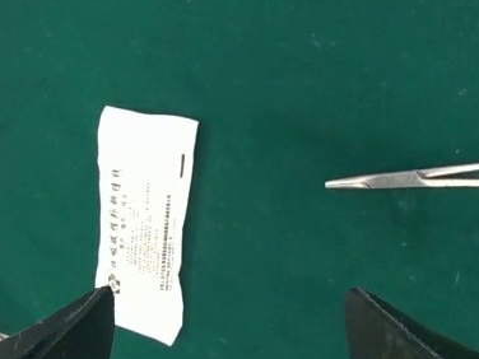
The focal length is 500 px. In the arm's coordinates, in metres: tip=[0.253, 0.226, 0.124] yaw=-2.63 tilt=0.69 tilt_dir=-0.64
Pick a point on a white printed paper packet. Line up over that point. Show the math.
White printed paper packet: pixel (144, 150)
Where the gripper would land: (301, 220)
Gap right in the picture ≈ -0.083 m
Gap up in the picture ≈ 0.033 m
Picture right, in the arm's axes = (cos(yaw), sin(yaw)) = (cos(-2.63), sin(-2.63)) = (-0.872, -0.490)
Picture up, in the arm's axes = (-sin(yaw), cos(yaw)) = (0.490, -0.872)
Move = gap right · picture right + gap up · picture up = -0.083 · (-0.872, -0.490) + 0.033 · (0.490, -0.872) = (0.089, 0.012) m
Goal = tip + move = (0.253, 0.226) + (0.089, 0.012) = (0.342, 0.238) m
Distance to move = √(0.089² + 0.012²) = 0.090 m
Already lined up (within 0.02 m)? 0.090 ≥ 0.02, so no
